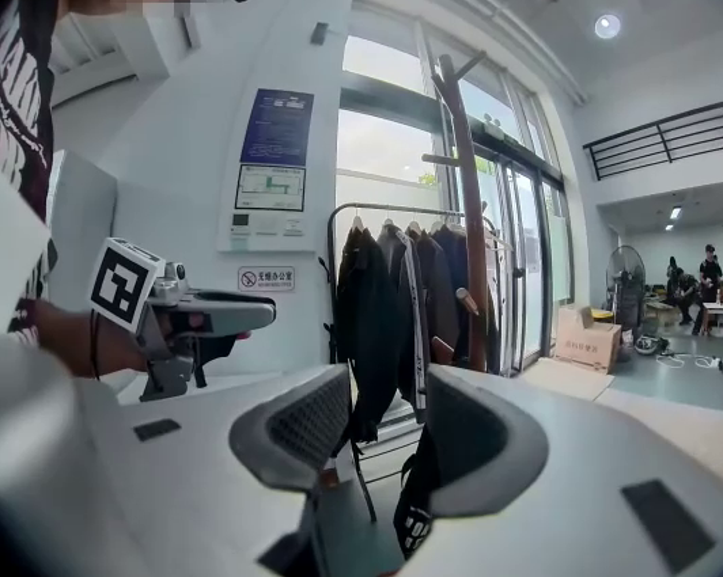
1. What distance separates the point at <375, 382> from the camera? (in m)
0.755
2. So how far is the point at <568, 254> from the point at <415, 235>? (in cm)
322.2
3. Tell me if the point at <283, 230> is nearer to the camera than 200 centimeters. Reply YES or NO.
YES.
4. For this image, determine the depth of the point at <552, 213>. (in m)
2.054
